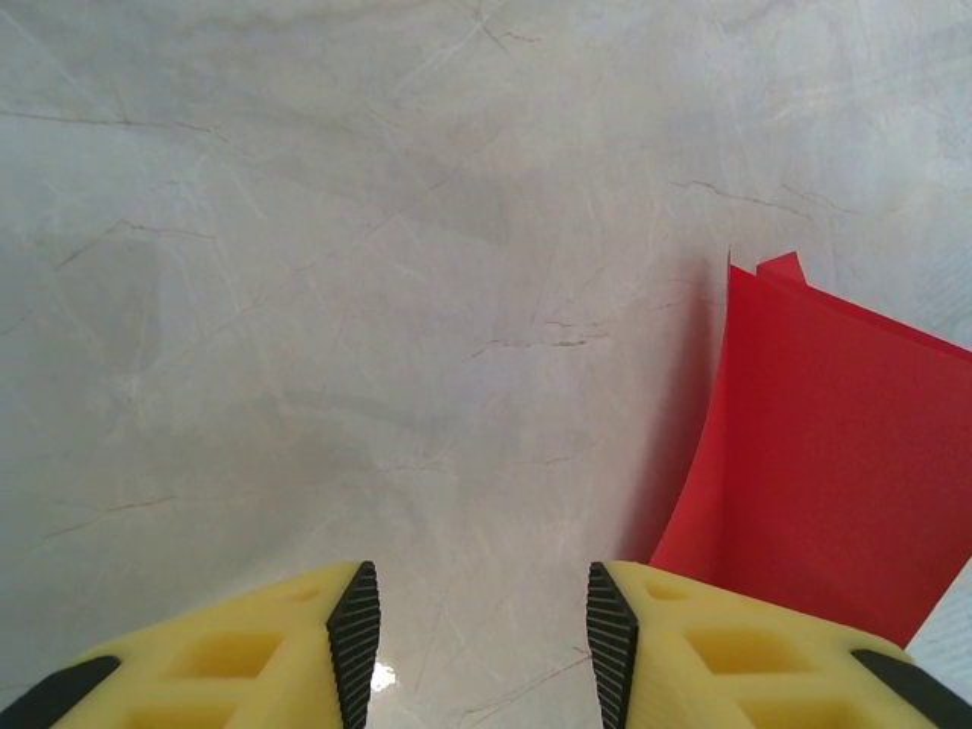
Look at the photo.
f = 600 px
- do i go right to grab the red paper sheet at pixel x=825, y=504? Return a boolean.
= True
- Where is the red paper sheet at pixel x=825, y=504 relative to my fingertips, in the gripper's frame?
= 3.6 inches to the right, then 1.1 inches down, then 2.2 inches forward
